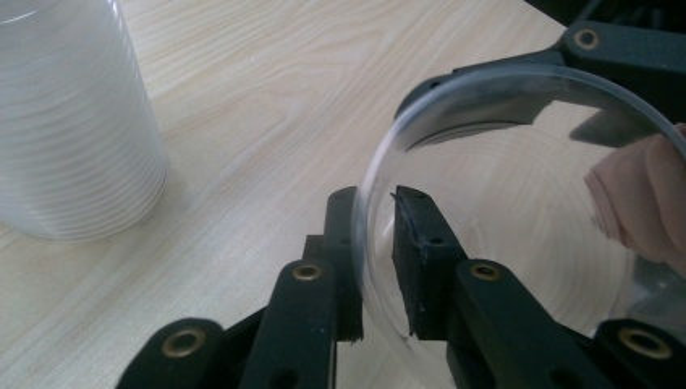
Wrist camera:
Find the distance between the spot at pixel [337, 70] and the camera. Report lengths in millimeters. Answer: about 247 mm
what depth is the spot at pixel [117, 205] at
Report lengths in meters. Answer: about 0.145 m
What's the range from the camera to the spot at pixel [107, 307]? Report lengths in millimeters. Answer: about 143 mm
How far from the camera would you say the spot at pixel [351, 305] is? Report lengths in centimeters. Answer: about 7.7 cm
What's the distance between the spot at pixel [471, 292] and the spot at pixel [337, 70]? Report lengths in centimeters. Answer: about 21.2 cm
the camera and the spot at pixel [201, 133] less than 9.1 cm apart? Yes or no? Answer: no
